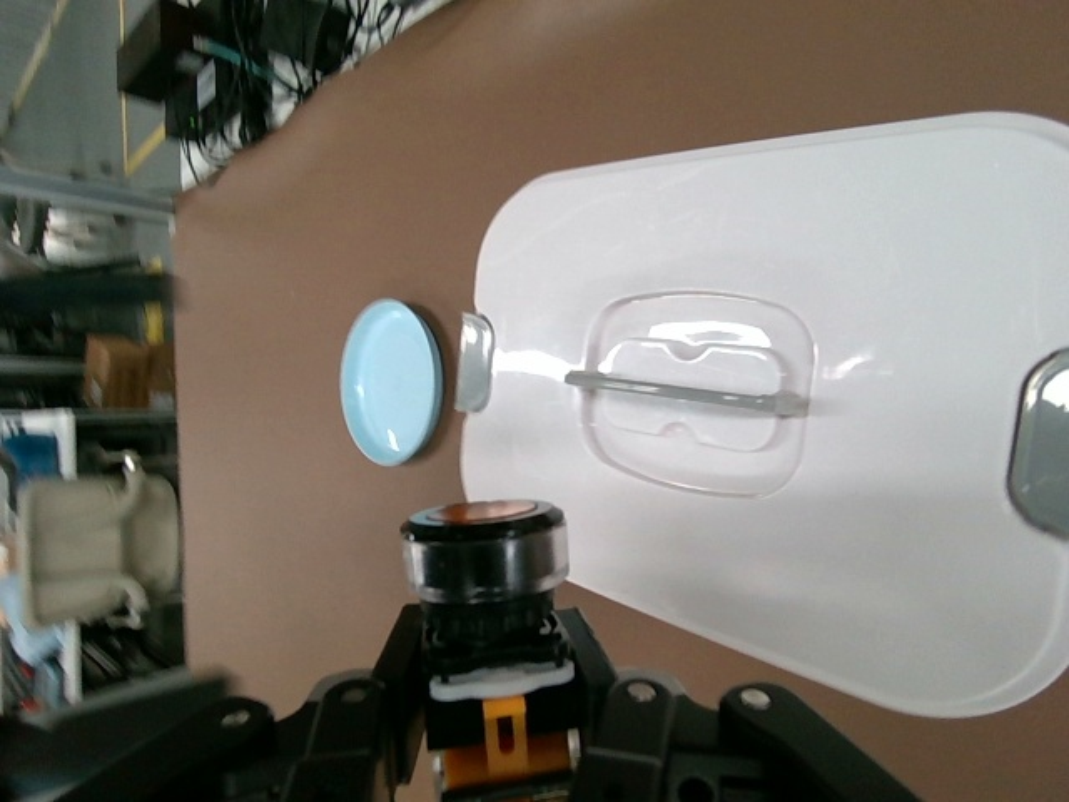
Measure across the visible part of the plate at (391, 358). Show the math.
Physical size ≈ 17.7 cm
Edges: (391, 299), (391, 465)
Size in pixels = 465 - 299 = 166 px
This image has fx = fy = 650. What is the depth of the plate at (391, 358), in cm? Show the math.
Depth = focal length × physical size / size in pixels = 650 × 17.7 / 166 = 69.3 cm
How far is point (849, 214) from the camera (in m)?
0.264
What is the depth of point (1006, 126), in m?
0.230
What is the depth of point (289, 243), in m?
0.891
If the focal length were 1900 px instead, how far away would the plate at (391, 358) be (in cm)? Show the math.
Depth = focal length × physical size / size in pixels = 1900 × 17.7 / 166 = 202.6 cm
